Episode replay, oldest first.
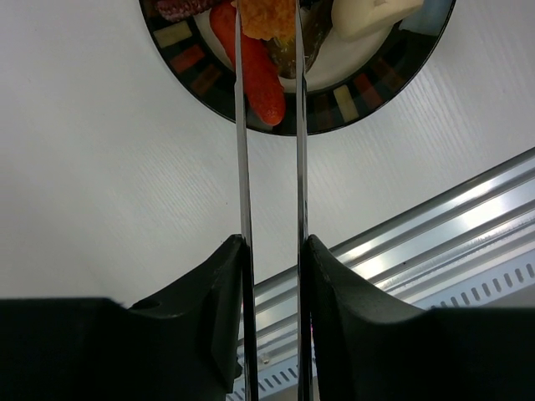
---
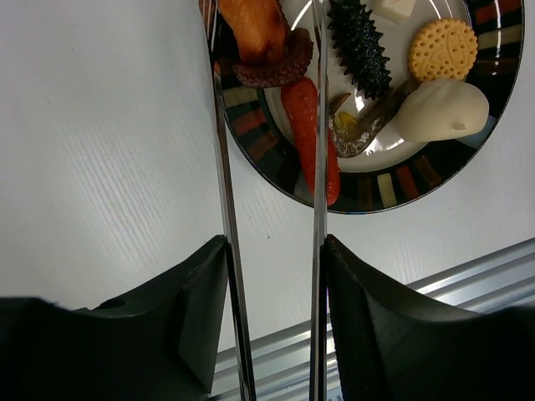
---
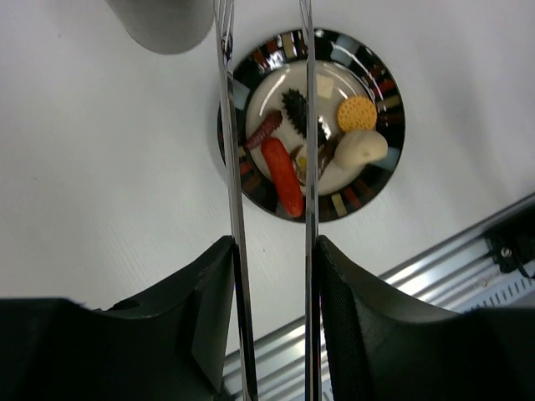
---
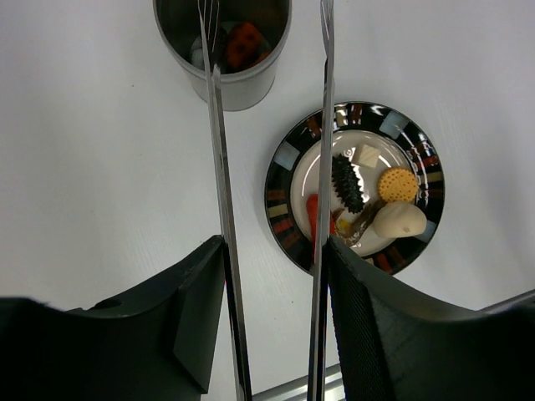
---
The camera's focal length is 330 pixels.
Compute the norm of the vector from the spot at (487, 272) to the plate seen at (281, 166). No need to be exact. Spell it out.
Thirty-two centimetres

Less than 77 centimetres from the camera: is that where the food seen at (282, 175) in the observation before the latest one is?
Yes

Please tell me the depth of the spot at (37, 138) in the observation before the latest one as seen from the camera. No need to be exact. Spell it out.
Thirty-six centimetres

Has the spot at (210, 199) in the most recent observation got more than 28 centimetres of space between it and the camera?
Yes

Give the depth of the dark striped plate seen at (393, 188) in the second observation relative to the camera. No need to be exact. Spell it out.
Twenty-seven centimetres

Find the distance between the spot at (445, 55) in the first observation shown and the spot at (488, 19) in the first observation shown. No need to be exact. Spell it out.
Four centimetres

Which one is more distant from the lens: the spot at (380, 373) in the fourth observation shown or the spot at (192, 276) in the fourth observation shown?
The spot at (192, 276) in the fourth observation shown

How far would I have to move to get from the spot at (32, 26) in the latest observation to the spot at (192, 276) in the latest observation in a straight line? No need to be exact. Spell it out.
Forty-four centimetres

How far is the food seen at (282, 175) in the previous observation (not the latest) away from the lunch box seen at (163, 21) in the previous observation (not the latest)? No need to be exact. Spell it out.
Nineteen centimetres

